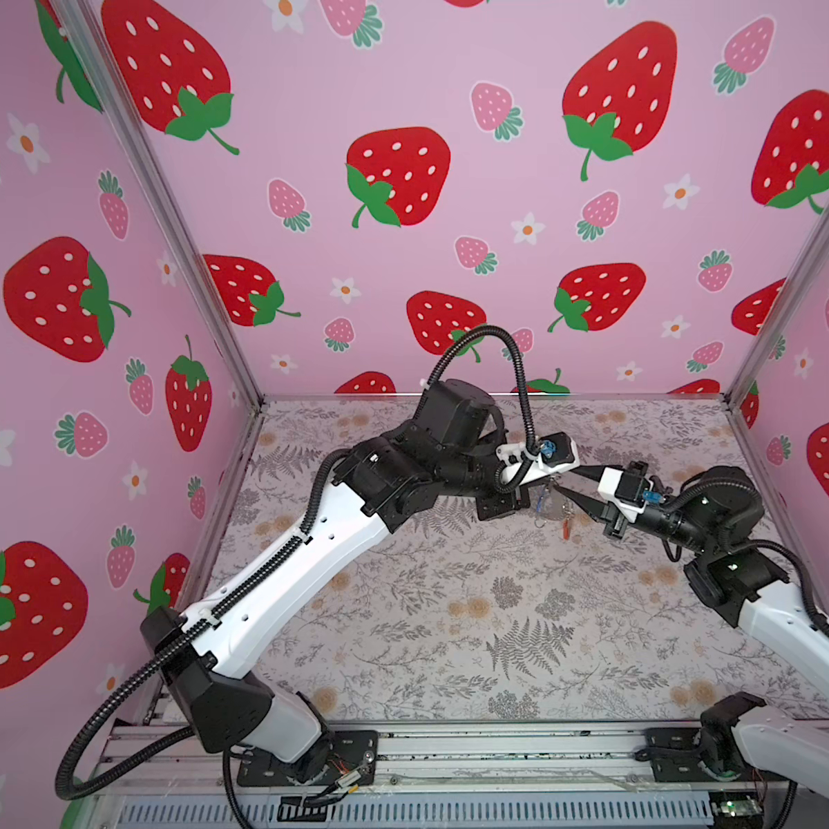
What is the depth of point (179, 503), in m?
0.995
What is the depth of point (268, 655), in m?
0.858
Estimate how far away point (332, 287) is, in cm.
104.8
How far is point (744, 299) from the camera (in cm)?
107.8
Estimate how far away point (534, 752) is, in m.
0.771
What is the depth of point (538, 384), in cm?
123.8
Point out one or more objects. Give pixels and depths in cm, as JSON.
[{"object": "aluminium base rail frame", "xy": [528, 775], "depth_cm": 74.4}]
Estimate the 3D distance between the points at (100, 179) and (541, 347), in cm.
85.2
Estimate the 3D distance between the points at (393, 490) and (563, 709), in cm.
55.9
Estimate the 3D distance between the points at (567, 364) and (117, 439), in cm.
90.6
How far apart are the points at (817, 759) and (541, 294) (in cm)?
87.2
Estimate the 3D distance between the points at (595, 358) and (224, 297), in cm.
82.9
